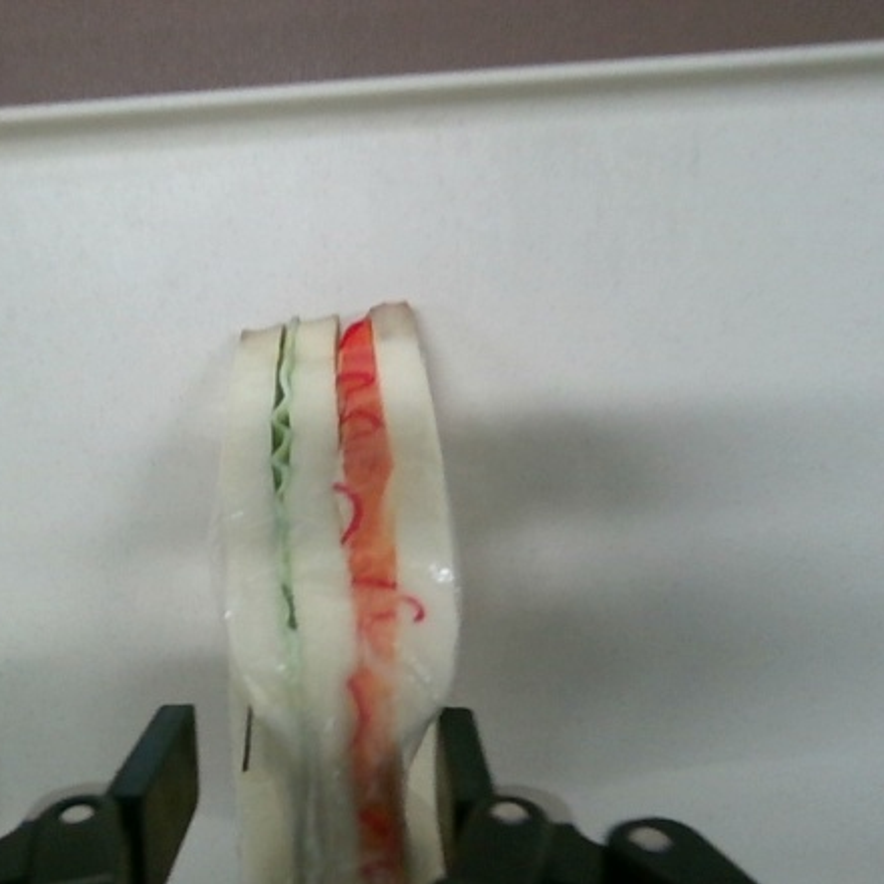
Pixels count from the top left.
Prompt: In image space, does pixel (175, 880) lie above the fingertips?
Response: No.

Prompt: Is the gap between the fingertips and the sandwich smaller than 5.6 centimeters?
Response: Yes.

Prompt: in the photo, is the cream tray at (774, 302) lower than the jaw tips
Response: No.

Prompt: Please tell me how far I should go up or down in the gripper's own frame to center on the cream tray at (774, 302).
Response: For the arm to point straight at the cream tray at (774, 302), its up/down shift in gripper coordinates is 9.5 centimeters up.

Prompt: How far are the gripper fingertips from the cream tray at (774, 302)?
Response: The Euclidean distance from the gripper fingertips to the cream tray is 16.5 centimeters.

